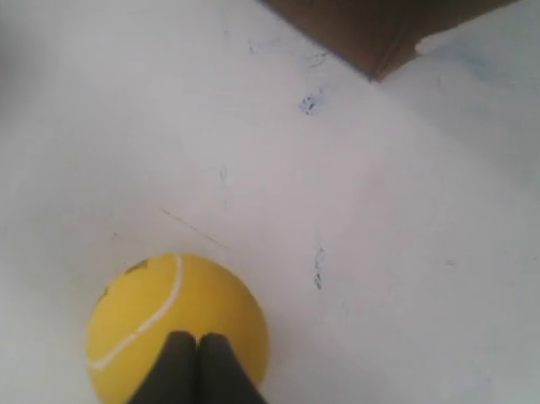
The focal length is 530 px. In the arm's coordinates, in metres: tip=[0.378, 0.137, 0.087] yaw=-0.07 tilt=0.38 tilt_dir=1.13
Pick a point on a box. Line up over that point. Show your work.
Box: pixel (375, 32)
Where the gripper would land: (161, 316)
Error right in the picture ≈ 0.080 m
Error up in the picture ≈ 0.111 m
Picture right, in the arm's axes = (cos(yaw), sin(yaw)) = (cos(-0.07), sin(-0.07)) = (0.998, -0.070)
Picture up, in the arm's axes = (-sin(yaw), cos(yaw)) = (0.070, 0.998)
Move = error right × picture right + error up × picture up = 0.080 × (0.998, -0.070) + 0.111 × (0.070, 0.998) = (0.088, 0.105) m
Target = tip + move = (0.378, 0.137) + (0.088, 0.105) = (0.466, 0.242) m
Distance to move = √(0.088² + 0.105²) = 0.137 m
Lined up already (within 0.02 m)? 0.137 ≥ 0.02, so no
